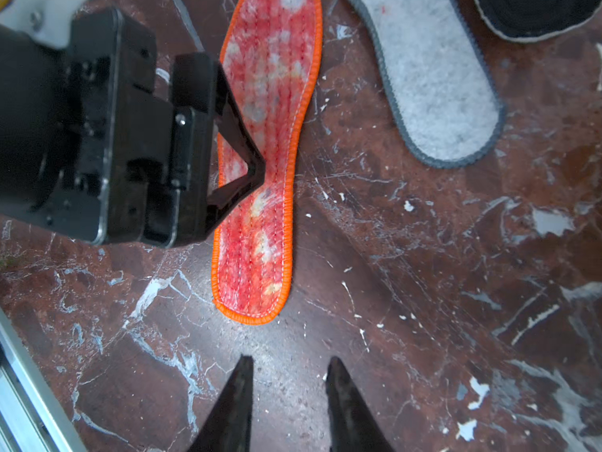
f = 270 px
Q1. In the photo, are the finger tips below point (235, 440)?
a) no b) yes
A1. a

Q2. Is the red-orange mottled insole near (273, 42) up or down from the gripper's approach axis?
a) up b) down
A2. a

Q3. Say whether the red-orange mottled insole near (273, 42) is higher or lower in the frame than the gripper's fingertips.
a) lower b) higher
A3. b

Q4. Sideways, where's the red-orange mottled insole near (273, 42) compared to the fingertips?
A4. 1.1 centimeters to the left

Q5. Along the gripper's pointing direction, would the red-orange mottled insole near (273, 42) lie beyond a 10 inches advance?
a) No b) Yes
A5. a

